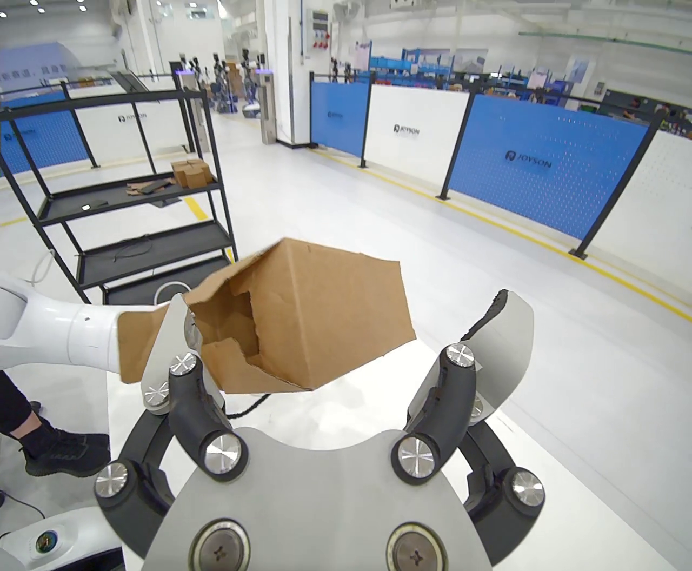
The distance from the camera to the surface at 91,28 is 134.3 in.
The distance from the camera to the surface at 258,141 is 174.4 in.
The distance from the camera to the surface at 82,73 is 132.3 in.
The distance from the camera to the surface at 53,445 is 28.6 in.
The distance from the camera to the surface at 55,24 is 125.4 in.
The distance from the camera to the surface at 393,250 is 77.7 in.
